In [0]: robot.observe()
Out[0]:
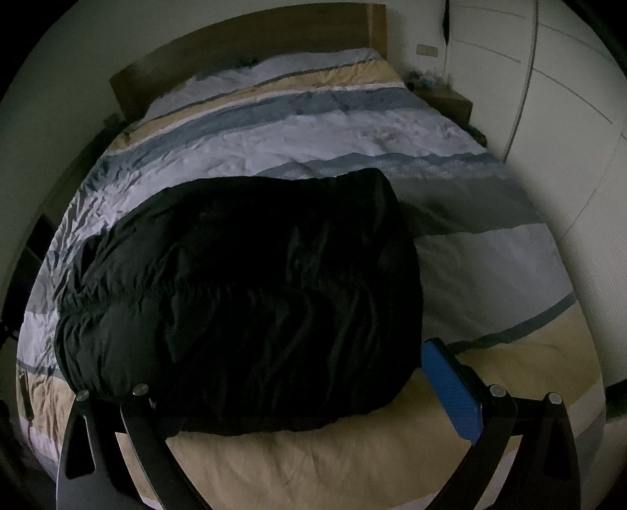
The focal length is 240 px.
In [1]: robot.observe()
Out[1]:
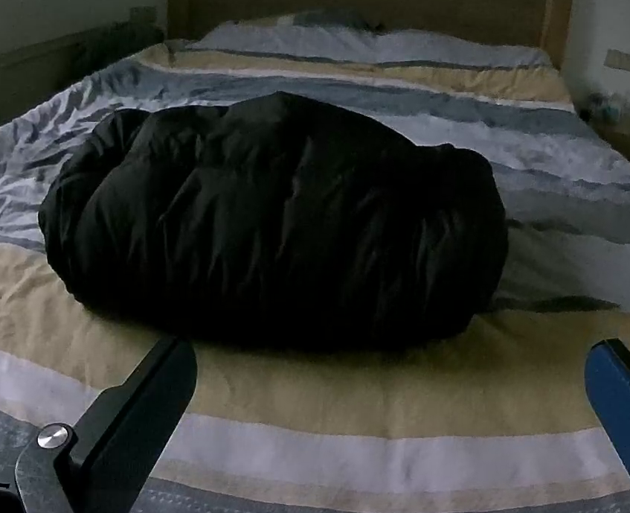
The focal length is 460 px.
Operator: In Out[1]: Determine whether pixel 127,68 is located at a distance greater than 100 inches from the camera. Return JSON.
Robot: {"estimate": false}
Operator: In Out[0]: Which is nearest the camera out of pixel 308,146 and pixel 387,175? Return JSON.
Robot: {"estimate": "pixel 387,175"}
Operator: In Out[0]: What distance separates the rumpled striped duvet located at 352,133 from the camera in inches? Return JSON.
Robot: {"estimate_in": 22.9}
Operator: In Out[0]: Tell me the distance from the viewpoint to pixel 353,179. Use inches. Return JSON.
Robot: {"estimate_in": 13.1}
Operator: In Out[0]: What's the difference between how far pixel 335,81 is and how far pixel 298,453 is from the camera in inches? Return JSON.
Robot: {"estimate_in": 27.4}
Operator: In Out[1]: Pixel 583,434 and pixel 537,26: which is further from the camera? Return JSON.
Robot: {"estimate": "pixel 537,26"}
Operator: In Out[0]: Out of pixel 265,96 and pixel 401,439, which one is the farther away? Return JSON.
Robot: {"estimate": "pixel 265,96"}
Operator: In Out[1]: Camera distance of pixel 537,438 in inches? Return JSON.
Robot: {"estimate_in": 13.5}
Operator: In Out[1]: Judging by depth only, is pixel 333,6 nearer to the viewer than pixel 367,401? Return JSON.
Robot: {"estimate": false}
